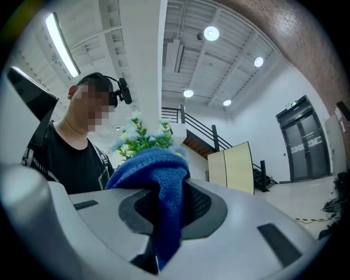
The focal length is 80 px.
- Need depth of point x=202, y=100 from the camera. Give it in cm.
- approximately 565cm
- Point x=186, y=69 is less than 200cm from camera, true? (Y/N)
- N
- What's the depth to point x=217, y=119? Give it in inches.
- approximately 215in
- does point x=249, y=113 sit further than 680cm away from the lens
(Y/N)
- N
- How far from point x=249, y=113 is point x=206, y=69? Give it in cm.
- approximately 362cm
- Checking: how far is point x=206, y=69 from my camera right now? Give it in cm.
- approximately 355cm
